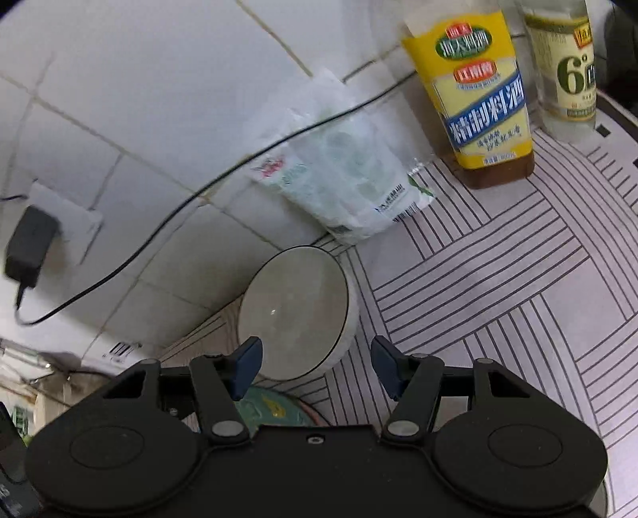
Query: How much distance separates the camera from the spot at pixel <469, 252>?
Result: 220 mm
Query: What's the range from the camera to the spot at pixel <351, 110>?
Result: 184 mm
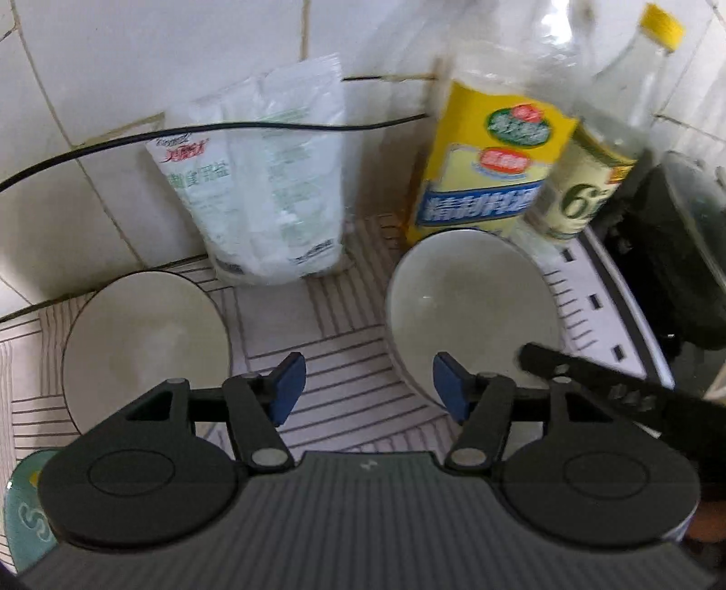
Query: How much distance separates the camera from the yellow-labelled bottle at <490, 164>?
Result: 163 mm
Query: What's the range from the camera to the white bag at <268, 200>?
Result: 181 mm
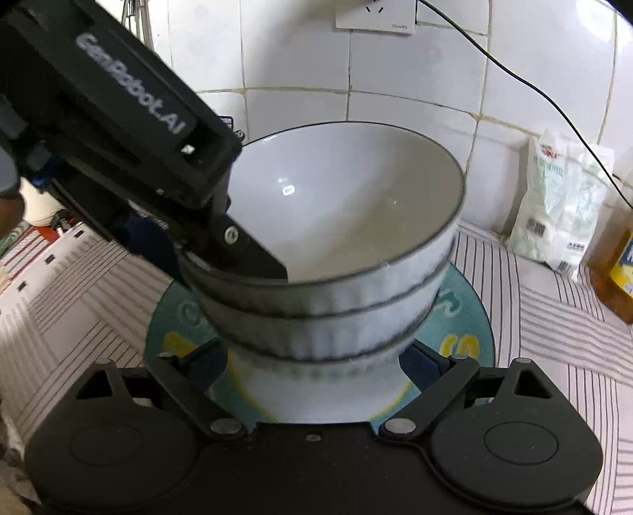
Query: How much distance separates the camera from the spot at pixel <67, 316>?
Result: 194 mm
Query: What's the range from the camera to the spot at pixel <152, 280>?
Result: 230 mm
